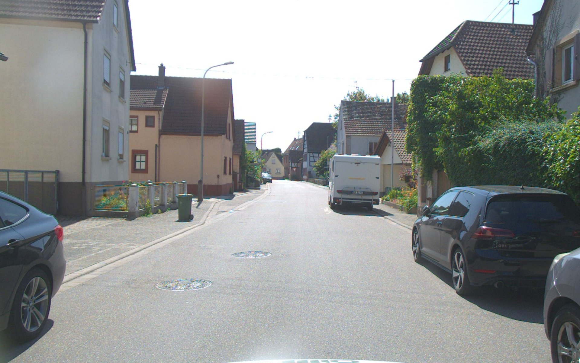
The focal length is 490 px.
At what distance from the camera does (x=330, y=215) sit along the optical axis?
21206 millimetres

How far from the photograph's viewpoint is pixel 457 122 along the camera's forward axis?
13457 millimetres

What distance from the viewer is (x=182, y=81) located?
39.6 m

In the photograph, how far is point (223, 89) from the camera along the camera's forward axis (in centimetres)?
3965

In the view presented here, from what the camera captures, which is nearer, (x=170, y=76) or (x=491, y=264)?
(x=491, y=264)

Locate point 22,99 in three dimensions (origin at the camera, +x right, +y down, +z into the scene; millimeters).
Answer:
(-9443, -2618, 16929)

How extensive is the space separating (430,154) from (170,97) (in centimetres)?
2560

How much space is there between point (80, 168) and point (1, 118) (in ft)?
9.96

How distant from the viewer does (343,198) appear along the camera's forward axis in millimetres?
23549

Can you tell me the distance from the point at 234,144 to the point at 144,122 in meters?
13.3

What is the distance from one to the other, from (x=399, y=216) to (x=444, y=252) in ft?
44.5

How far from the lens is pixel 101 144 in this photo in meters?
18.7

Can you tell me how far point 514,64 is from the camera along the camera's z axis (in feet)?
80.9

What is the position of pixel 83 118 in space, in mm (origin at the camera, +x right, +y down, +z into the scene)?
(-7468, -2014, 17282)

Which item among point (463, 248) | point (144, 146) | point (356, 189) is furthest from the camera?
point (144, 146)

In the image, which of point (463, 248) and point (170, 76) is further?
point (170, 76)

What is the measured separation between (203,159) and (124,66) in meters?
14.3

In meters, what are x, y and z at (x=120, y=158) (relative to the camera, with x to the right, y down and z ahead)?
(-8.29, -0.93, 23.25)

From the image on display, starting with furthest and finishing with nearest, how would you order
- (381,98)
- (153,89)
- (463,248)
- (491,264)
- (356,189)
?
(381,98) > (153,89) > (356,189) > (463,248) > (491,264)

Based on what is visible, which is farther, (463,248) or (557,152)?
(557,152)

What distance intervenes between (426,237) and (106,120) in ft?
48.9

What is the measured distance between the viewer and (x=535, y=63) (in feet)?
51.1

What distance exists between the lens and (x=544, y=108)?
1268 centimetres
